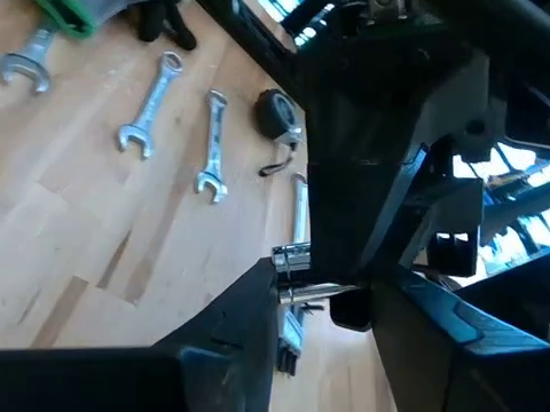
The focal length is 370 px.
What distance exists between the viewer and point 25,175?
0.22 meters

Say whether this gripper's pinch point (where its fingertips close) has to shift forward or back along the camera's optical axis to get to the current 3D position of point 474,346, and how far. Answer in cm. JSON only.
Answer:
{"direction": "back", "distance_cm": 5.3}

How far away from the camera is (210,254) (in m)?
0.30

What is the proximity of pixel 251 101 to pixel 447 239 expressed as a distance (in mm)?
332

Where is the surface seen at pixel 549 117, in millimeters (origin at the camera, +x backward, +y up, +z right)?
(-138, 34, 106)

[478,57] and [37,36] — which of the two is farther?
[37,36]

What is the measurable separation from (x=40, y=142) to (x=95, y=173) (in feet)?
0.12

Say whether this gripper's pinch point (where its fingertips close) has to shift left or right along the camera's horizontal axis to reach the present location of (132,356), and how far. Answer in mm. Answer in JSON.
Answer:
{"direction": "left", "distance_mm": 29}

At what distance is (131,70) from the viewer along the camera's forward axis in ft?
1.08

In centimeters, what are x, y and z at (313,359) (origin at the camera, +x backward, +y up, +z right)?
(-32.8, -13.8, 3.5)

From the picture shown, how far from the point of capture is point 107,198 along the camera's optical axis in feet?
0.83

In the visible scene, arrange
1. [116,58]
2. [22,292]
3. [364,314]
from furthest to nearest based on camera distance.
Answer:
[116,58] → [22,292] → [364,314]

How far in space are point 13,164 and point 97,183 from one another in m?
0.05

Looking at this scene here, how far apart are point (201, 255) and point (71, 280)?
96mm

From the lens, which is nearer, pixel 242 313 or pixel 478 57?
pixel 242 313

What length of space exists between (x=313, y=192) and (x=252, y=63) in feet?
1.46

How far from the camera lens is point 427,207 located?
124 mm

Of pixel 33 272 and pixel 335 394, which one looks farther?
pixel 335 394

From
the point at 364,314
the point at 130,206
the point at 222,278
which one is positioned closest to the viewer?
the point at 364,314

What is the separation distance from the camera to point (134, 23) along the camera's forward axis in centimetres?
36.1

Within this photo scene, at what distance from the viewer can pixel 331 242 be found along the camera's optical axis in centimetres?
9.7

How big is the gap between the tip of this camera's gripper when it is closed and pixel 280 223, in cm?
27.6

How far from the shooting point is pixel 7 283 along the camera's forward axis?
191 mm

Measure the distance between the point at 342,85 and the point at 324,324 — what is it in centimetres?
29.1

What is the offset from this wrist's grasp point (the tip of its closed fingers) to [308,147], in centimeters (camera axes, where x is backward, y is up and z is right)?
(-0.4, 3.7, -0.4)

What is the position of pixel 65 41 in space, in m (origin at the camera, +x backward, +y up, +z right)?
(-0.291, 0.127, -0.161)

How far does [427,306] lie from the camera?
7.0cm
